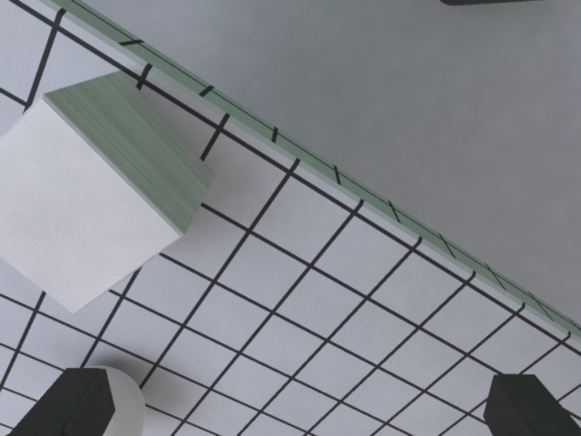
The block located at (93, 188): still ahead of the fingertips after they advance 9.5 cm in the direction they face? Reply YES or NO.

NO

Is the block located at (93, 188) sitting left or right of the fingertips?

left

How far must the end effector travel sideways and vertically to aim directly at the spot at (124, 247)? Give it in cm. A rough figure will do.

6 left, 2 up

Compute the x-y correction (gripper frame, no approach) needed to point the gripper at the spot at (148, 126). Give it in cm. A rough figure will do.

6 left, 5 up

What is the depth gap between the gripper fingertips and the spot at (148, 126), along the approach direction only? Give it in cm. A rough figure will do.

8

Determine how far the end effector tips are from the spot at (432, 353). Give it in cm. A rough figure will do.

15

